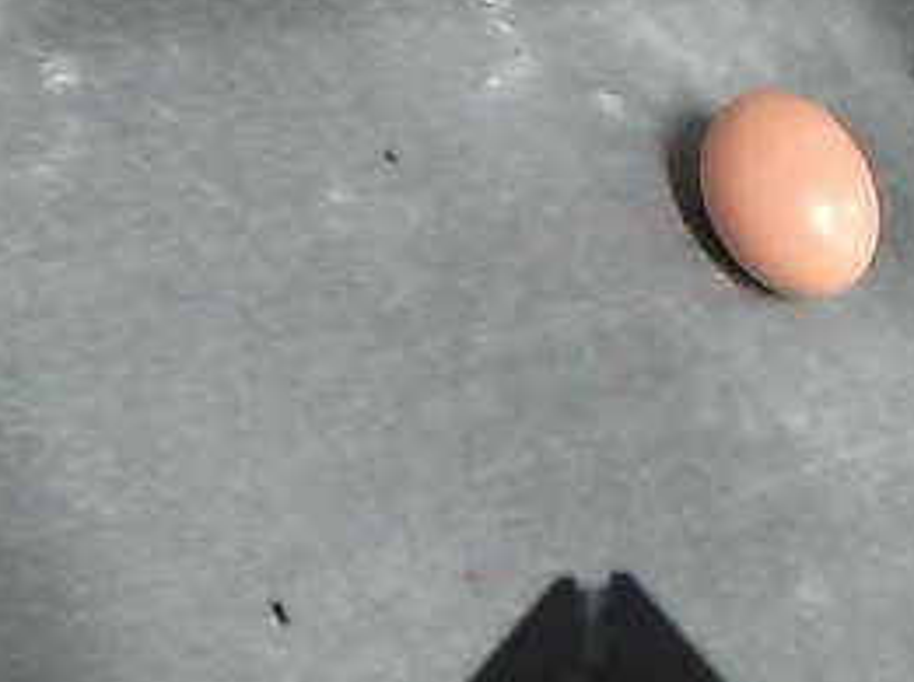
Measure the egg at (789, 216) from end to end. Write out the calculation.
Real span ≈ 5.5 cm
Opposite edges: (789, 92), (789, 295)
Span in pixels = 295 - 92 = 203 px
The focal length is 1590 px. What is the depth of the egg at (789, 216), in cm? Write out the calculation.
Depth = focal length · real span / span in pixels = 1590 · 5.5 / 203 = 43.1 cm
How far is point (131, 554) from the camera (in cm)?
31.7
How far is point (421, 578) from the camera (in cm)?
34.2
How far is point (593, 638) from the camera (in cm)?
10.8
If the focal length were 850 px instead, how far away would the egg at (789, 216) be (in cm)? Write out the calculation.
Depth = focal length · real span / span in pixels = 850 · 5.5 / 203 = 23.0 cm
